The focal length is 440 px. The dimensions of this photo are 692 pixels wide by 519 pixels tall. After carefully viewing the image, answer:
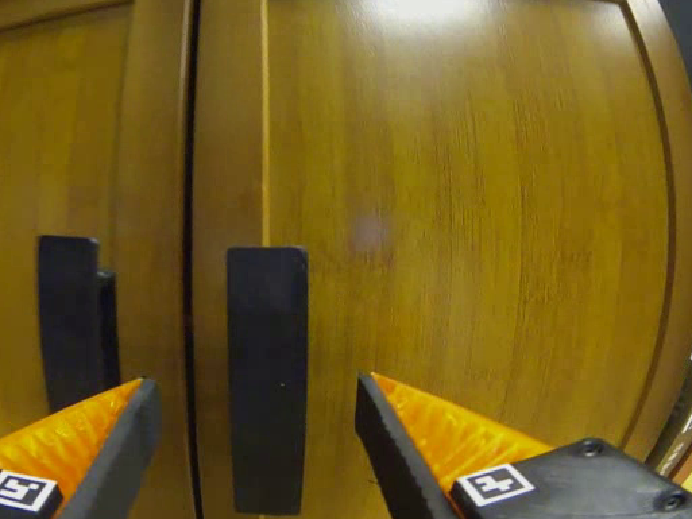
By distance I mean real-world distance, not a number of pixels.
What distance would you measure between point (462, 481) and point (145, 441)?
9.9 centimetres

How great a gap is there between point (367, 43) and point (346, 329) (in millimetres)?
149

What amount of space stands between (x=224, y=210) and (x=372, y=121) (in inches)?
3.18

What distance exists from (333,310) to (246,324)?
0.047 metres

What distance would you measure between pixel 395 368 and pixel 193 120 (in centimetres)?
16.4

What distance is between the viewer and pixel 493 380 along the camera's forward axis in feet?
0.642

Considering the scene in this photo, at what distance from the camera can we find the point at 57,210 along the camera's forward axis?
18.2cm

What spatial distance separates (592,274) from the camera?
0.628 ft

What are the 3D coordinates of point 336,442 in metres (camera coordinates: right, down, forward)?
(0.000, 0.104, 0.199)

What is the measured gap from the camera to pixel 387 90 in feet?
0.596

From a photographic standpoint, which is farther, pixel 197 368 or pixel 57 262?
pixel 197 368

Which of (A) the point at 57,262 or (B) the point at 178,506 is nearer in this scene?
(A) the point at 57,262

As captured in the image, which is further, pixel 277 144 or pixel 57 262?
pixel 277 144

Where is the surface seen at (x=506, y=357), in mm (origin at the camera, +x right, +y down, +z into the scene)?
(78, 55, 195)

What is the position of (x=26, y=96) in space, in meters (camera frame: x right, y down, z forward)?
(-0.175, -0.098, 0.174)

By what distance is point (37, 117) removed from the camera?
0.176 meters

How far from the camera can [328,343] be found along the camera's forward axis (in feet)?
0.633

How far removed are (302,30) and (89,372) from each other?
20.5cm

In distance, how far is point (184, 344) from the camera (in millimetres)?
195

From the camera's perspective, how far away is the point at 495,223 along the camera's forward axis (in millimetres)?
188

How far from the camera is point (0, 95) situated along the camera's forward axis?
0.172 m
